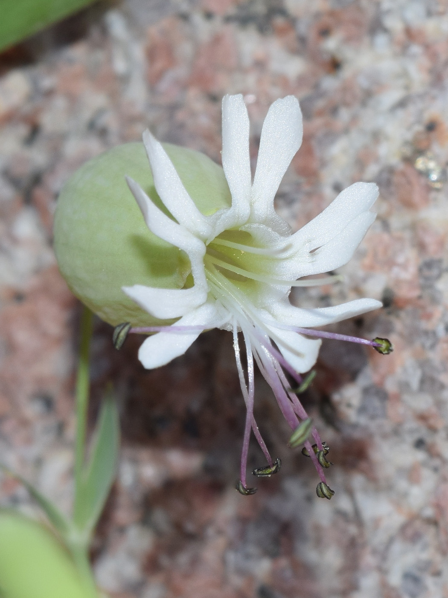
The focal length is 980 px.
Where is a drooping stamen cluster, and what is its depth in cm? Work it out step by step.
Position in the image: (259, 343)
Endpoints: (223, 235), (321, 496)
Apparent size = √((321 - 223)² + (496 - 235)²) = 279 px
Real size ≈ 1.6 cm
Depth = focal length × real size / apparent size = 980 × 1.6 / 279 = 5.6 cm
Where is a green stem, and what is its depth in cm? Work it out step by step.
Position in the image: (79, 447)
Endpoints: (83, 309), (88, 593)
Apparent size = √((88 - 83)² + (593 - 309)²) = 284 px
Real size ≈ 2.0 cm
Depth = focal length × real size / apparent size = 980 × 2.0 / 284 = 6.9 cm
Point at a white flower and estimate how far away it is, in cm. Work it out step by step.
Position in the image: (251, 259)
Endpoints: (240, 94), (245, 486)
Apparent size = √((245 - 240)² + (486 - 94)²) = 392 px
Real size ≈ 2.2 cm
Depth = focal length × real size / apparent size = 980 × 2.2 / 392 = 5.5 cm
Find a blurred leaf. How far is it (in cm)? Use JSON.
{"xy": [98, 468], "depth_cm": 7.1}
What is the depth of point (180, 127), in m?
0.074
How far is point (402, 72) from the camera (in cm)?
6.9
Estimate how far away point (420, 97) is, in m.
0.067
